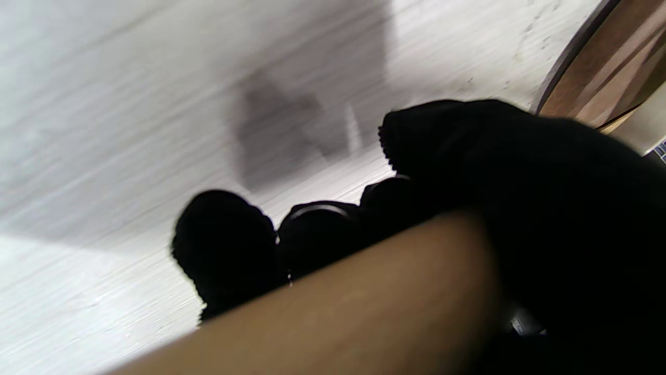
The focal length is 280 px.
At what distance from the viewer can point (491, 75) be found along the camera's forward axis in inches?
4.82

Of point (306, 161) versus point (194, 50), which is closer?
point (194, 50)

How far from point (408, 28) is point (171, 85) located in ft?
0.220

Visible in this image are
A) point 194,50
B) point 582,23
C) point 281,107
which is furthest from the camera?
point 582,23

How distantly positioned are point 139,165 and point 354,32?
7.1cm

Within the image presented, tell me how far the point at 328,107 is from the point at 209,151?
40 millimetres

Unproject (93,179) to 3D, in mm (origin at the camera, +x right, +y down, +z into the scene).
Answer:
(-67, -2, 77)

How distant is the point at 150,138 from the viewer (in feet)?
0.244

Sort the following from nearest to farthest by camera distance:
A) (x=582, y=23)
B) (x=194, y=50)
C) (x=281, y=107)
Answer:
(x=194, y=50) → (x=281, y=107) → (x=582, y=23)

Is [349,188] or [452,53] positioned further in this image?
[349,188]

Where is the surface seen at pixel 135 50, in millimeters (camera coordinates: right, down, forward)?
(-41, -28, 57)

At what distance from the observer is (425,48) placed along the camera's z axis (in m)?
0.094

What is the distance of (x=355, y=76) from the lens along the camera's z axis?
9.0 centimetres

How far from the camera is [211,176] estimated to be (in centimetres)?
9.6

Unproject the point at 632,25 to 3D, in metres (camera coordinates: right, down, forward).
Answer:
(0.116, -0.063, 0.109)

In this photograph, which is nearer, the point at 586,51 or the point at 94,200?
the point at 94,200

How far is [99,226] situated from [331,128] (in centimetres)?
8.3

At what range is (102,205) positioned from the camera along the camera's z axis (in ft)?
0.278

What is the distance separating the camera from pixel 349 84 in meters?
0.092

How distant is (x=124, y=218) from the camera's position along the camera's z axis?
93 mm

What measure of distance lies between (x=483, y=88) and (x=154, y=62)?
126 millimetres

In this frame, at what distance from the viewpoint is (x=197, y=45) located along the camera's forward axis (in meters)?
0.062

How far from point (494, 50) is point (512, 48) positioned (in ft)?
0.033
